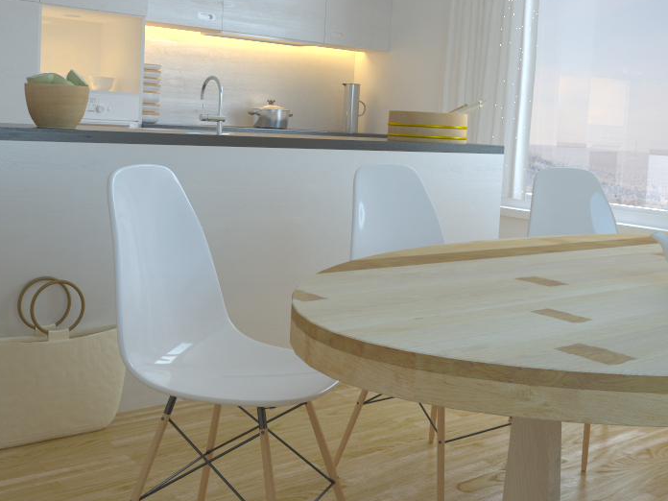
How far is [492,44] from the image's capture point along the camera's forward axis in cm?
518

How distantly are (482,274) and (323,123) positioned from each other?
4659mm

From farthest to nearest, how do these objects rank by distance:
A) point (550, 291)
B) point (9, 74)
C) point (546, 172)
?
point (9, 74)
point (546, 172)
point (550, 291)

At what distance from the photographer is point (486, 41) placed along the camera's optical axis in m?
5.22

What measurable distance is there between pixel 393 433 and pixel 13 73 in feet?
9.00

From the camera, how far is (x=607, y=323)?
4.40 ft

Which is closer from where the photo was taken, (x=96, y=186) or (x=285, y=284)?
(x=96, y=186)

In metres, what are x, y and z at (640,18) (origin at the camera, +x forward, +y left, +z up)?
(4.58, -1.70, 1.28)

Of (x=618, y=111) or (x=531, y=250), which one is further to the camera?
(x=618, y=111)

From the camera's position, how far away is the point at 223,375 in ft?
6.28

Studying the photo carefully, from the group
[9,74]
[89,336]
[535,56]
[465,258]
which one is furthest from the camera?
[535,56]

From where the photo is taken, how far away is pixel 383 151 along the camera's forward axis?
3503mm

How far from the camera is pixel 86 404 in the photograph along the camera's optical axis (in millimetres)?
2710

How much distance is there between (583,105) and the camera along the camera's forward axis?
4915 millimetres

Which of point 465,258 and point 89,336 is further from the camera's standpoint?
point 89,336

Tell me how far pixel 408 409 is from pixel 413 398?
2.03m

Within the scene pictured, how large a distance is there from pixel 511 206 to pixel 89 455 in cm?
343

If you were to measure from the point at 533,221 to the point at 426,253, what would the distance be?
1.10 meters

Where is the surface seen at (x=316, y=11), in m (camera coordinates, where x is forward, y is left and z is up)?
(5.60, 0.12, 1.61)

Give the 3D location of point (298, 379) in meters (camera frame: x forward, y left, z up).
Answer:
(1.88, 0.08, -0.28)

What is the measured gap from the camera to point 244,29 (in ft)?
17.3

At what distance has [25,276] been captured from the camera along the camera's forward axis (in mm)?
2666

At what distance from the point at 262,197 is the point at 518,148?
7.89 feet
